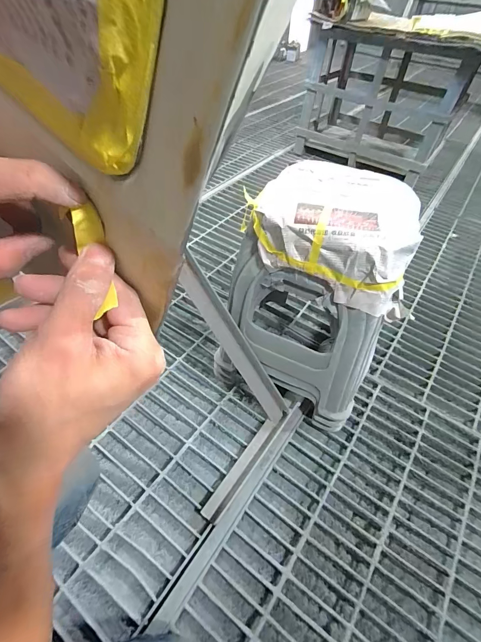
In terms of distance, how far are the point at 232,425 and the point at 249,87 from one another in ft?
2.675

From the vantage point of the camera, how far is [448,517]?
2.394ft

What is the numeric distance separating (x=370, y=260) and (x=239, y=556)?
0.642m

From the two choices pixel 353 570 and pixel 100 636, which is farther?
pixel 353 570

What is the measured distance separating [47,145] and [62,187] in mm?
20

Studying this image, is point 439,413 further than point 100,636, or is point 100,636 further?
point 439,413

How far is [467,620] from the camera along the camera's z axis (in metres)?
0.621

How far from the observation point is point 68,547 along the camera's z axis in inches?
26.75

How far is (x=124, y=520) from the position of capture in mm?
696

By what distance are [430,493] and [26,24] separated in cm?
97.3

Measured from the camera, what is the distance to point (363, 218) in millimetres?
568

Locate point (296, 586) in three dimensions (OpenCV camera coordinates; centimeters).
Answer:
(11.5, 54.4, 66.8)

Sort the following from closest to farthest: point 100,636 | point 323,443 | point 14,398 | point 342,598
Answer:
point 14,398 < point 100,636 < point 342,598 < point 323,443

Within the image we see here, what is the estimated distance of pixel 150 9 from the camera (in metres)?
0.084

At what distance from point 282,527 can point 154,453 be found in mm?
350

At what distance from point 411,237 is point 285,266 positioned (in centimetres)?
21.2

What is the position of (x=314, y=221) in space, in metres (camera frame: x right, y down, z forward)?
(0.124, -0.166, 0.545)

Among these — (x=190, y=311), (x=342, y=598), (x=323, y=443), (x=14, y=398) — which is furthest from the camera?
(x=190, y=311)

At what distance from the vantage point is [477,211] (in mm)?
1661

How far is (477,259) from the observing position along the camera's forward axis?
1.369 meters

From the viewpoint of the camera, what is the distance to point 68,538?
0.703 metres

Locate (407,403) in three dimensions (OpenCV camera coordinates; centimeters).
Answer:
(47.0, 23.3, 91.9)
